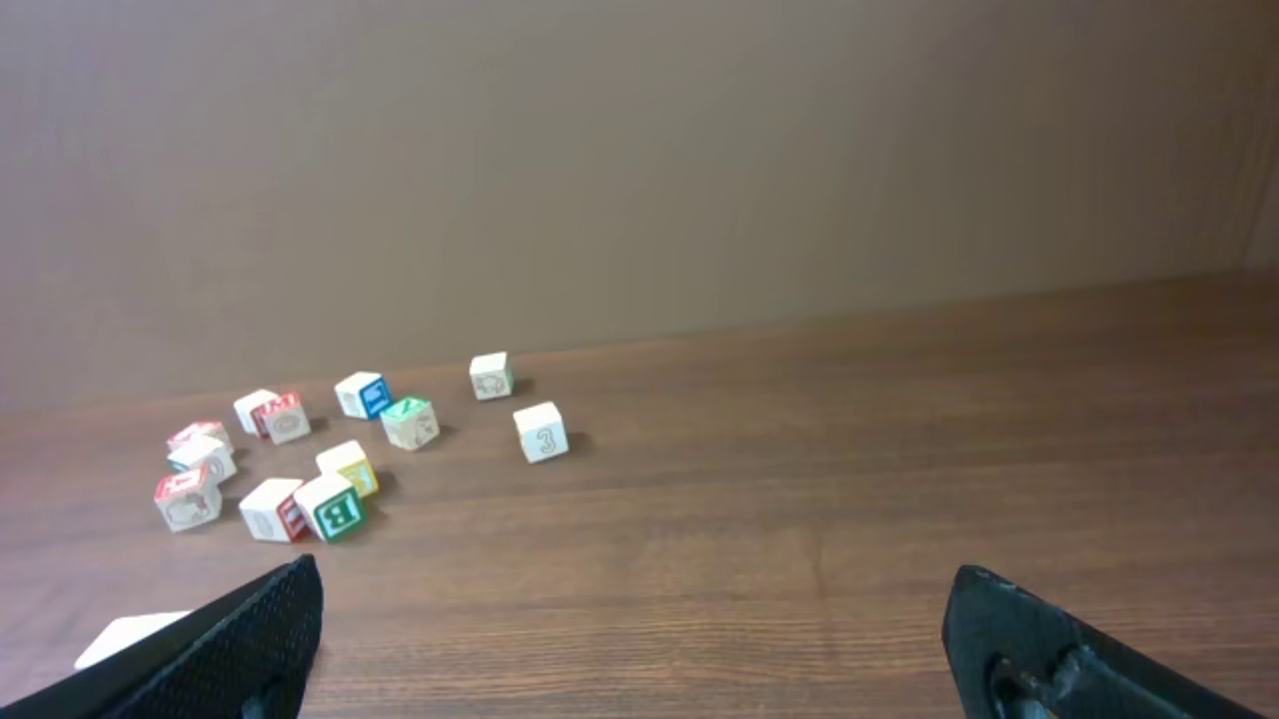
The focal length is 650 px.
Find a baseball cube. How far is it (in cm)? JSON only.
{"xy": [540, 422], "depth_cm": 46.6}
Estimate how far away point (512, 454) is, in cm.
48.9
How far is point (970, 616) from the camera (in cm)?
8.8
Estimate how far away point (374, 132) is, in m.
0.57
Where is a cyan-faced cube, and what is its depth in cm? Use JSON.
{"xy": [362, 390], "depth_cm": 56.4}
